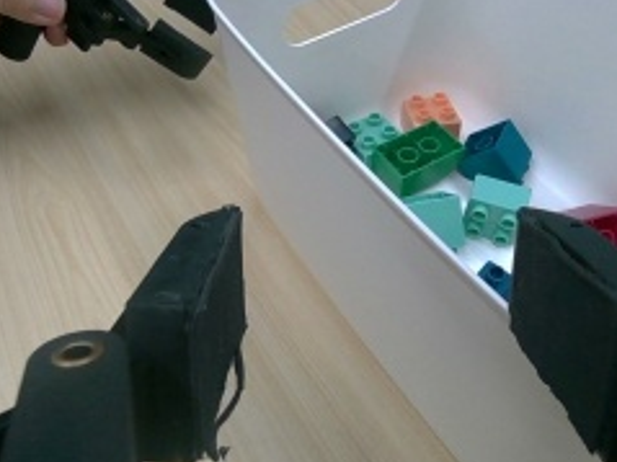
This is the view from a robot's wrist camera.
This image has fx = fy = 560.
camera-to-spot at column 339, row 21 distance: 47 cm
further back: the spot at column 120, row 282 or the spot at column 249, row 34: The spot at column 120, row 282
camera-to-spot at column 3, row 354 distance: 31 cm
